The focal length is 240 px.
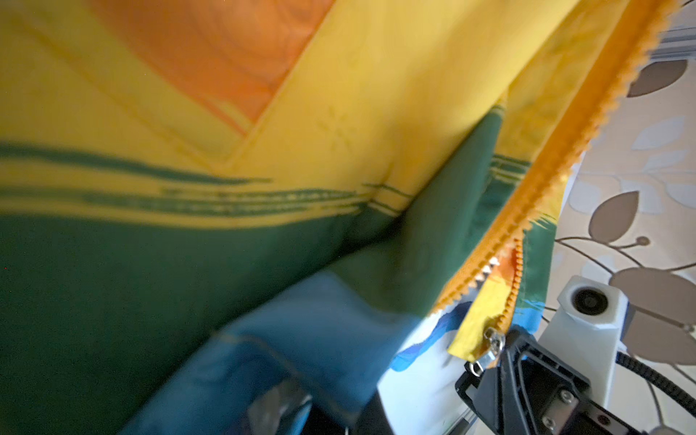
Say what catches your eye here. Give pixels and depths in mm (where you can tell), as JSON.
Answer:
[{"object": "blue hem", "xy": [320, 339]}, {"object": "silver zipper slider", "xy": [491, 344], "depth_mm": 210}]

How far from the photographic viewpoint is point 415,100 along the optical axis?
0.227 ft

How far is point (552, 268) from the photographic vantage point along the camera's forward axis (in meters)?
0.540

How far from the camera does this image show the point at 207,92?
0.051m

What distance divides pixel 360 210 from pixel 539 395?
0.211m

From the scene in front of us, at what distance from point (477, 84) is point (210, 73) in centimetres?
6.9

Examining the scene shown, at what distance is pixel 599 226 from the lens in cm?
50.4

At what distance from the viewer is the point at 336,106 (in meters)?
0.062

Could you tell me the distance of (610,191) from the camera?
50.3 centimetres

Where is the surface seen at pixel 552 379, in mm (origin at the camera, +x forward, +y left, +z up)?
(180, -152, -112)

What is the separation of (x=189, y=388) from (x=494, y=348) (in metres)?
0.228

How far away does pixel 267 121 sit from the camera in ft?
0.187

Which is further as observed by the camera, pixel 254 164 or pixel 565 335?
pixel 565 335

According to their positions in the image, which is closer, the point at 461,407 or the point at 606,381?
the point at 606,381

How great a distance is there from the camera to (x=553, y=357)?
17.7cm

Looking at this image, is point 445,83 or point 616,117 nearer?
point 445,83

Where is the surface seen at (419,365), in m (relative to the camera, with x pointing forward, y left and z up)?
(0.192, -0.057, -0.110)
